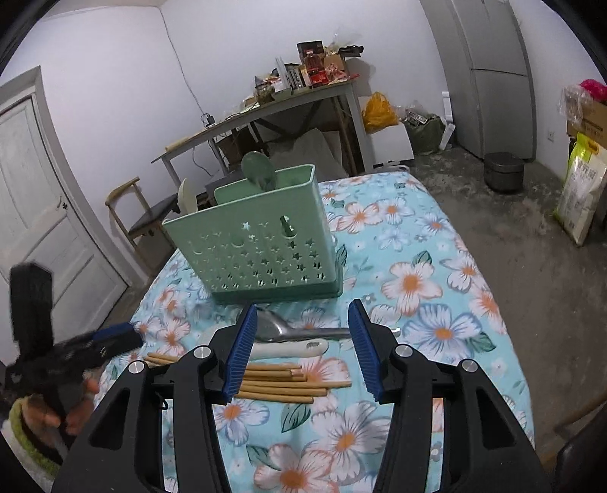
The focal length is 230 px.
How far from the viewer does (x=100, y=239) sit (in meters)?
1.274

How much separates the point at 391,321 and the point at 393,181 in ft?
0.966

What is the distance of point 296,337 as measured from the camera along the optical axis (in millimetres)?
238

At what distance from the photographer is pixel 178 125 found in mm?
1840

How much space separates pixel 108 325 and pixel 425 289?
1.922 meters

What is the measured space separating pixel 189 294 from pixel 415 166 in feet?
5.759

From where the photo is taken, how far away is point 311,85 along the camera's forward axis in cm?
112.4

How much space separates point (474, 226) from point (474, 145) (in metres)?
1.006

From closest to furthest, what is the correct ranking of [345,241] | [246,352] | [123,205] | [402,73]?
[246,352], [345,241], [123,205], [402,73]

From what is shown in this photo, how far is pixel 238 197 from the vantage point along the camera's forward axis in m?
0.271

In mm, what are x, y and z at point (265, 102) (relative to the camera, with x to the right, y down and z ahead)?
(-197, -846, 1126)

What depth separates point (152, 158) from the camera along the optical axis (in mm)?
1581

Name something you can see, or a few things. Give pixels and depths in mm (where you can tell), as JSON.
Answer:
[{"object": "green perforated utensil holder", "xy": [257, 247], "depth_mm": 240}, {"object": "door", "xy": [45, 212]}, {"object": "dark pot", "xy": [503, 170]}, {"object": "white plastic spoon", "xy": [295, 347], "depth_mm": 228}, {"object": "floral tablecloth", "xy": [417, 284], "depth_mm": 227}]

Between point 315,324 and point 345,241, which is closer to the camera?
point 315,324

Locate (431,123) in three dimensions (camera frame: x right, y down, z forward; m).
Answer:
(1.060, -1.032, 1.472)

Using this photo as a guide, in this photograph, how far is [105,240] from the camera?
127.0cm

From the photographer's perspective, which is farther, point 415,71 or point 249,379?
point 415,71

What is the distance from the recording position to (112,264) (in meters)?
1.423
